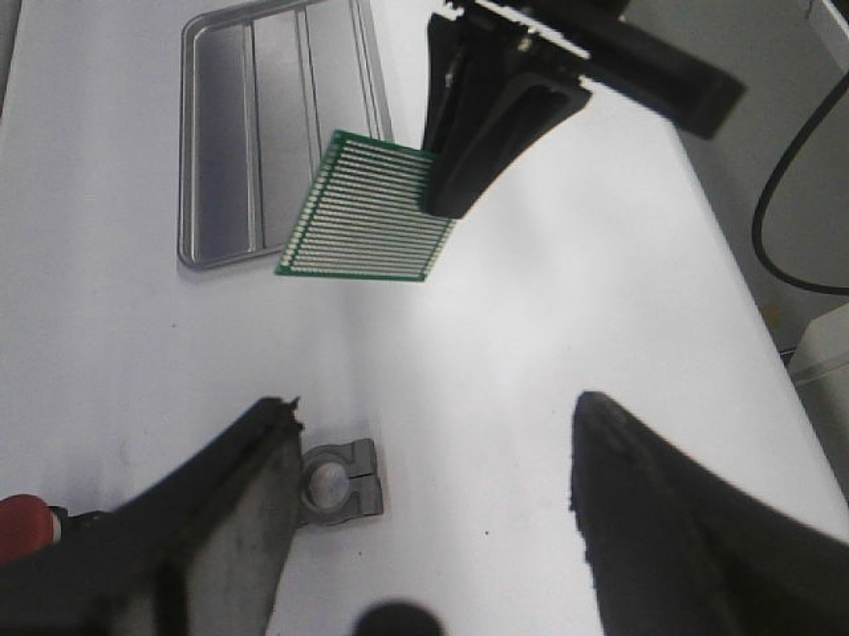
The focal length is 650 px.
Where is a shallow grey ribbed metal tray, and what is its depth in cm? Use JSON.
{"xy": [279, 73], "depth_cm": 49.2}
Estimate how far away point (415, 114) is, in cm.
45.2
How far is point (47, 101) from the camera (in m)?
0.527
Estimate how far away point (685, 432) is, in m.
0.329
